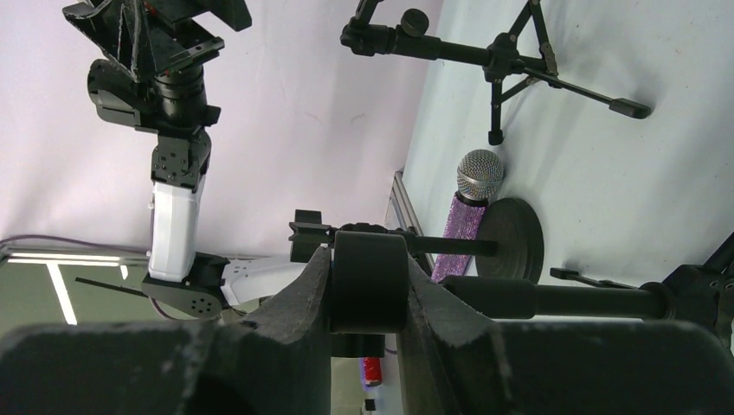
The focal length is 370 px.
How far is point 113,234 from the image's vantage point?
909mm

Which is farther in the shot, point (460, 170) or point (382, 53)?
point (460, 170)

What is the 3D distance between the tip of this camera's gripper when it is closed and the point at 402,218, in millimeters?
626

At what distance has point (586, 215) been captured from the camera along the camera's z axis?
0.899 ft

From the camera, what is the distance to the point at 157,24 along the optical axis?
38.2 centimetres

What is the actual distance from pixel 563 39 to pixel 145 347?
0.36 meters

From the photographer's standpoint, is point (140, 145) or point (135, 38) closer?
point (135, 38)

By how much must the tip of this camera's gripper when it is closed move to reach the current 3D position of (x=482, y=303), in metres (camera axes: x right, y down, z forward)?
(0.049, 0.023, 0.010)

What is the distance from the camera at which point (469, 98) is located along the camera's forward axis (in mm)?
480

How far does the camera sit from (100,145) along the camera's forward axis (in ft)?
2.59

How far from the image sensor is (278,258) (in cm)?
64.7

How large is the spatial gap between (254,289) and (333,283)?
54.6 centimetres

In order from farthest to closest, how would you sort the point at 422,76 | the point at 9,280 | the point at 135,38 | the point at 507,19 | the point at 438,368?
1. the point at 9,280
2. the point at 422,76
3. the point at 507,19
4. the point at 135,38
5. the point at 438,368

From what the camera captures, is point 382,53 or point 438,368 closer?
point 438,368

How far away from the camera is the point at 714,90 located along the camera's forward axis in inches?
7.52

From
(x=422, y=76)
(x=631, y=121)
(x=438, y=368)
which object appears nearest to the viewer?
(x=438, y=368)

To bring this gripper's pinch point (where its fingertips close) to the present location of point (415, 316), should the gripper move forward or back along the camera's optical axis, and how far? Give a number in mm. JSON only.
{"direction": "back", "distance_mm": 60}

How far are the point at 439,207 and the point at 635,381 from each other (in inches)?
21.54

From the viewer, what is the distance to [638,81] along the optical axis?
0.769 ft

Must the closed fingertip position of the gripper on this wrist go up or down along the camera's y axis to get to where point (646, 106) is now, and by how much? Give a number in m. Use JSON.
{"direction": "up", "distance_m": 0.080}

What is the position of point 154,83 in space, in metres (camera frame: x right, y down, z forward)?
(-0.239, -0.140, 0.410)

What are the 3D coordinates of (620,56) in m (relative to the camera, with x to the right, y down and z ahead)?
(0.169, -0.103, 0.249)

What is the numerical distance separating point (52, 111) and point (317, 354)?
0.94 m

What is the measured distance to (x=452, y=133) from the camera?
20.96 inches

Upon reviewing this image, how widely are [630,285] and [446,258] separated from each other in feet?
0.77

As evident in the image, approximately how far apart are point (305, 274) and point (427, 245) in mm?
272

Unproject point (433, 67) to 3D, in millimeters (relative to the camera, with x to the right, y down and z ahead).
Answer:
(105, -237, 619)
